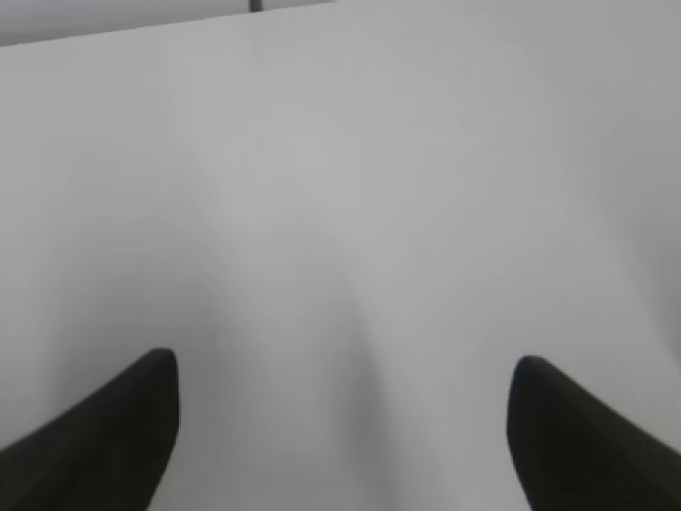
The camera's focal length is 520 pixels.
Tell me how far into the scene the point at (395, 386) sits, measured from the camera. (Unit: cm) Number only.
21.9
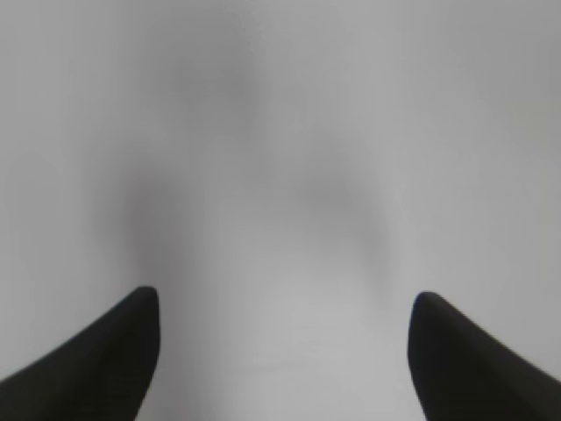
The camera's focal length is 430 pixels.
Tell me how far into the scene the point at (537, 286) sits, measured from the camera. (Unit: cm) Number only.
23.2
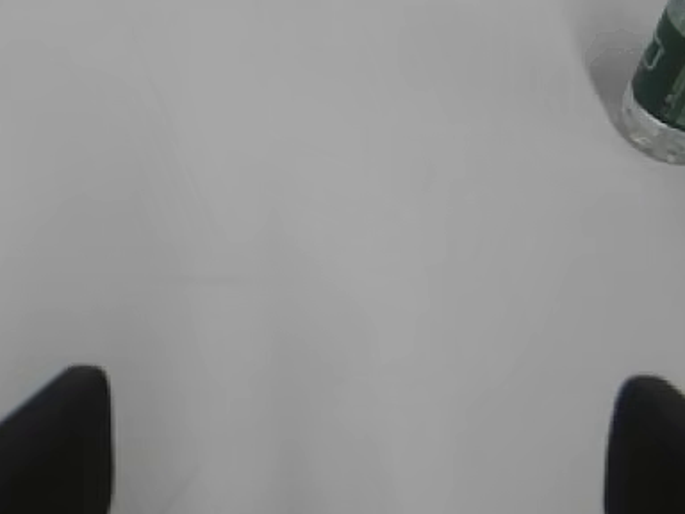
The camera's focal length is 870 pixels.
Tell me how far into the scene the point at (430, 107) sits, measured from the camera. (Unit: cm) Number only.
47.4
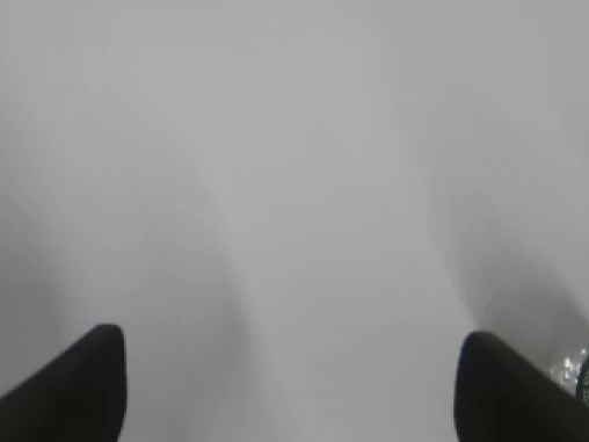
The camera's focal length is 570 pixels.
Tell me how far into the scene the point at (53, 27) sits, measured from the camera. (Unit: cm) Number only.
29.9
